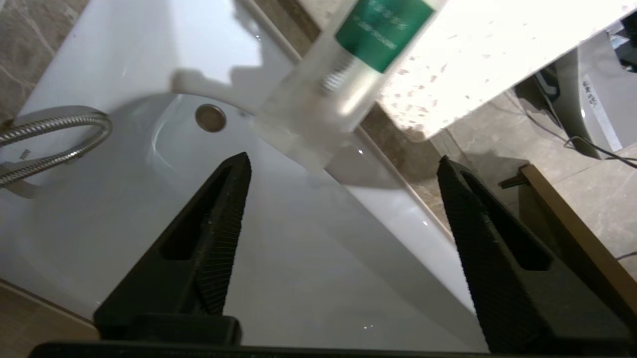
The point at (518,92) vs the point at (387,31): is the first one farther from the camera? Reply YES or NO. YES
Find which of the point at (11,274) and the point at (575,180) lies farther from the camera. the point at (575,180)
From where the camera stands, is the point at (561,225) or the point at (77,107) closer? the point at (77,107)
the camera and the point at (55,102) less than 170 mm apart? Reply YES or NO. NO
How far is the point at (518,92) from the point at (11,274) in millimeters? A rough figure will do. 1212 mm
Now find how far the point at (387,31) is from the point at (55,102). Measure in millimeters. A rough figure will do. 363 mm
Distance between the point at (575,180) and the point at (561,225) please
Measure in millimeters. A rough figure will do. 287 mm
